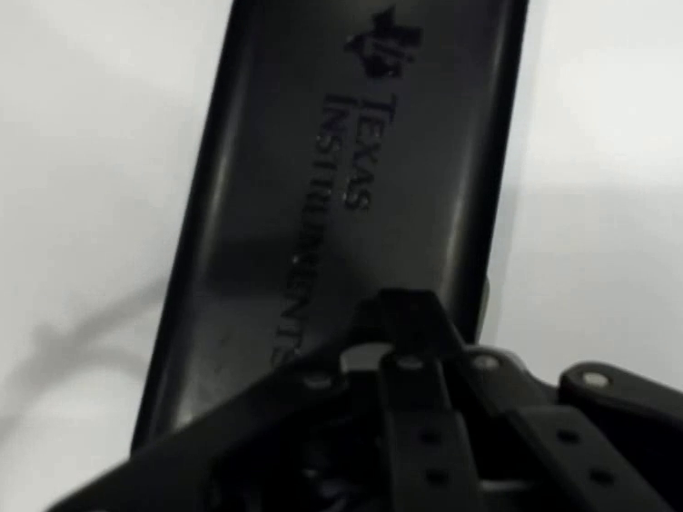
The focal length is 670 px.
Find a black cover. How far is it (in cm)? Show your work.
Location: (341, 206)
Opposite edges: (196, 167), (494, 215)
Size in pixels = √((494 - 196)² + (215 - 167)²) = 302 px
Physical size ≈ 7.8 cm
Distance from the camera = focal length · physical size / size in pixels = 670 · 7.8 / 302 = 17.3 cm
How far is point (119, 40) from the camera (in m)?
0.203
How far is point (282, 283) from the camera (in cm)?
16.8
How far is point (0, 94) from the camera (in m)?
0.203
